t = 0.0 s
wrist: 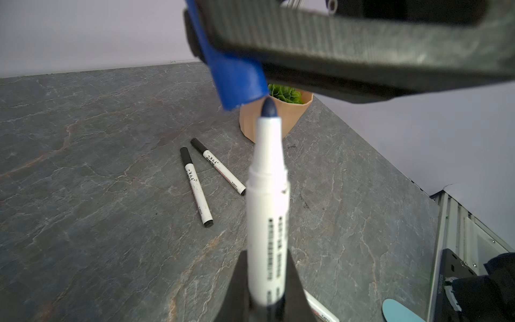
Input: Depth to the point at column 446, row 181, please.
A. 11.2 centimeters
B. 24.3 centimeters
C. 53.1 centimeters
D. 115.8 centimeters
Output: C
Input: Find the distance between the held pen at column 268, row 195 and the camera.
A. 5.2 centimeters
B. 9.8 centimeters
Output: A
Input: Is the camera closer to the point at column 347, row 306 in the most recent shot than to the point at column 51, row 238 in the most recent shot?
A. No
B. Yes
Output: A
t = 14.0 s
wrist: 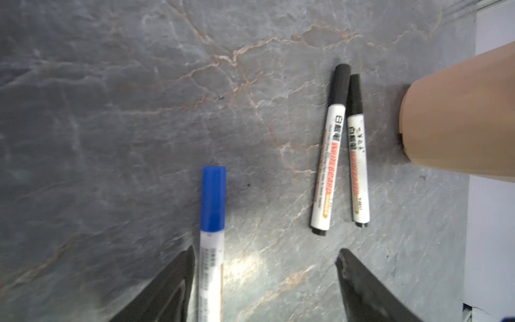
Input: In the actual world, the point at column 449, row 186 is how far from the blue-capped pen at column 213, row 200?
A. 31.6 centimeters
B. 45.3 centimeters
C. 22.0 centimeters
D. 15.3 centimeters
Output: B
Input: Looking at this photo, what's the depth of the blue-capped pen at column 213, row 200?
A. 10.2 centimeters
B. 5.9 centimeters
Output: A
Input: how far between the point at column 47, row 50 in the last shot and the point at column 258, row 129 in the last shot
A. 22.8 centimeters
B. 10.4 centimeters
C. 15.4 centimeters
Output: B
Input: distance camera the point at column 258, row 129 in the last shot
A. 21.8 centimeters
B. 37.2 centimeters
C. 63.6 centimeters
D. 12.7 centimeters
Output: D
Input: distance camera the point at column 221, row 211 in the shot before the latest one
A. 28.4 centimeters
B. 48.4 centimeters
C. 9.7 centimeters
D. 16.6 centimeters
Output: A
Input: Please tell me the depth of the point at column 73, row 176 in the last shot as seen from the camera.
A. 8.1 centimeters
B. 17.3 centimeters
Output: A
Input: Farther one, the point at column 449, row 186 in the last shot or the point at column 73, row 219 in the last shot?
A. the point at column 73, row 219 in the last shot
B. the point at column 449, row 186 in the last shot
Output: B
